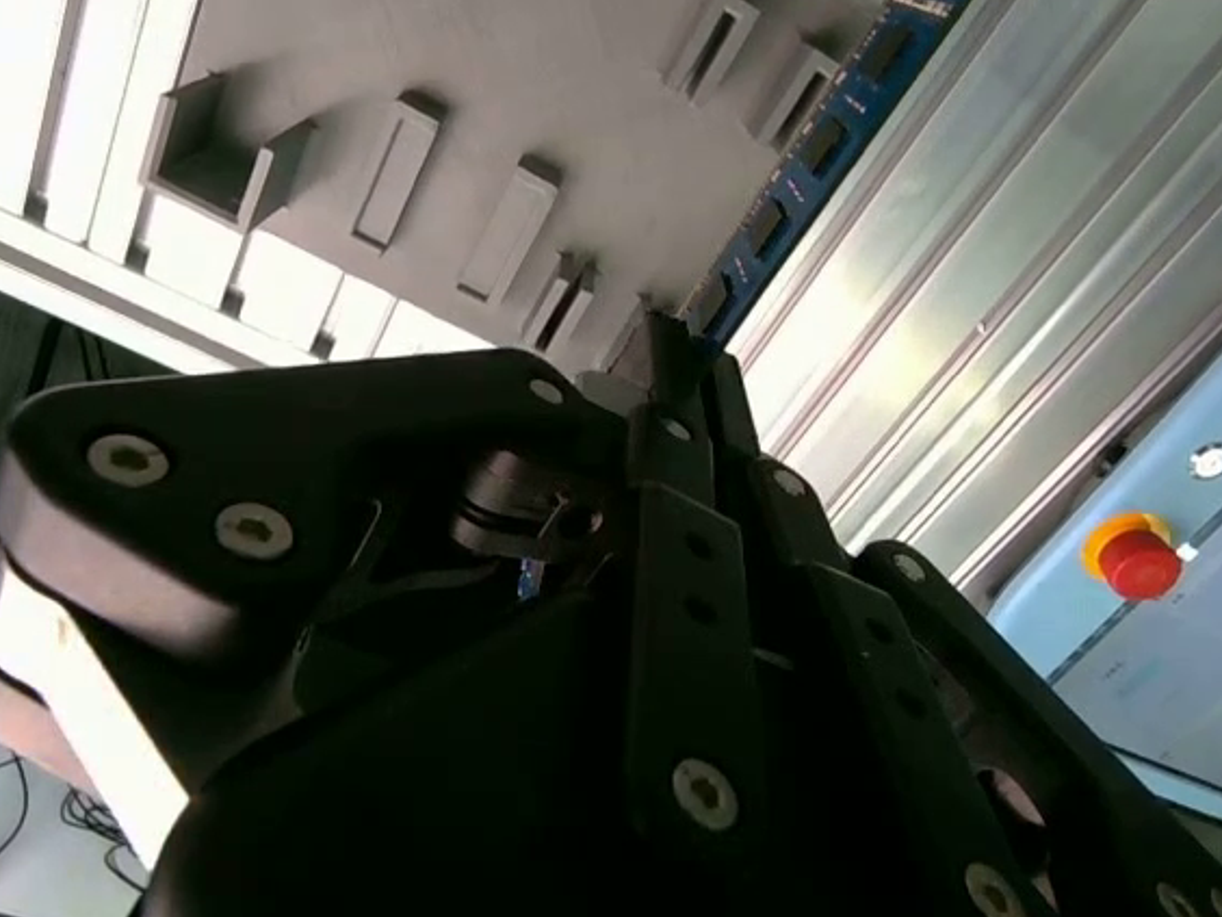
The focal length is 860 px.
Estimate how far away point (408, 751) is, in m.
0.063
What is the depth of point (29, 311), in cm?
121.7
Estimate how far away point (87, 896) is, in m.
1.797
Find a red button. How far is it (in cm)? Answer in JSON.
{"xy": [1138, 564], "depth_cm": 35.1}
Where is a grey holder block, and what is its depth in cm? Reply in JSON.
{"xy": [235, 185], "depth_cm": 30.6}
